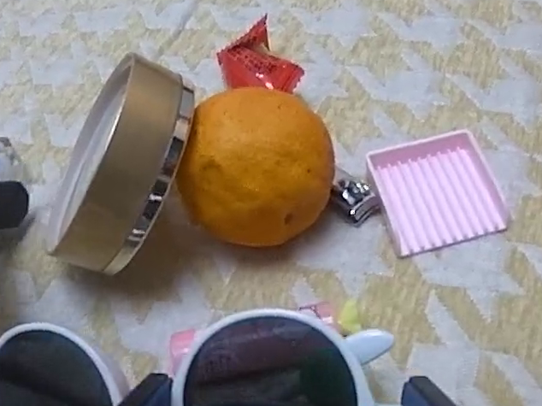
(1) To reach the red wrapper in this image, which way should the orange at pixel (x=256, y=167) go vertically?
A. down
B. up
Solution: B
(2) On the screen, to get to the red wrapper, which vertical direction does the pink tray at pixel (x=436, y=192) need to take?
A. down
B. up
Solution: B
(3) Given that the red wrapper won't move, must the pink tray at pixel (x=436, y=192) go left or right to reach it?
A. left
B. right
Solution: A
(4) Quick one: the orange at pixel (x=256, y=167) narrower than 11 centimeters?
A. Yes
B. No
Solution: A
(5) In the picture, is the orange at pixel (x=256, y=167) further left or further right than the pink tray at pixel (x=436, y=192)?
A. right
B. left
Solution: B
